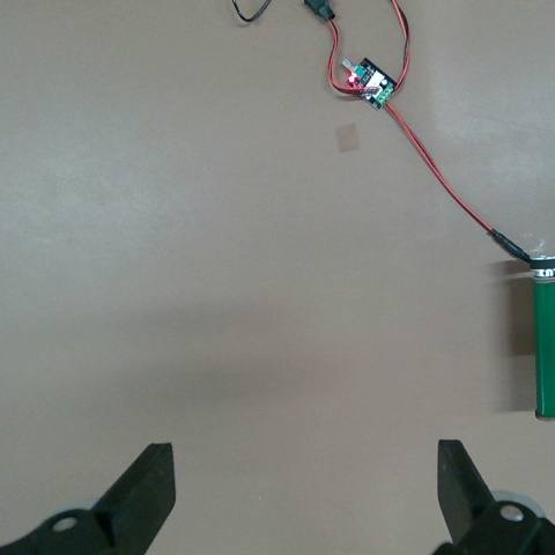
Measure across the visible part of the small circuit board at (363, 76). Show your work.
True span ≈ 6.6 cm
Edge pixels: (344, 60), (388, 97)
Span in the image = √((388 − 344)² + (97 − 60)²) = 57 px
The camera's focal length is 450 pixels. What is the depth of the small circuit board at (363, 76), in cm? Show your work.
Depth = focal length × true span / span in the image = 450 × 6.6 / 57 = 52.1 cm
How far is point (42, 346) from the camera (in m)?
0.571
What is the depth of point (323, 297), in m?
0.546
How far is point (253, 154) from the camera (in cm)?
52.8
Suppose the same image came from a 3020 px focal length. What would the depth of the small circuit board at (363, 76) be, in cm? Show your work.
Depth = focal length × true span / span in the image = 3020 × 6.6 / 57 = 349.7 cm
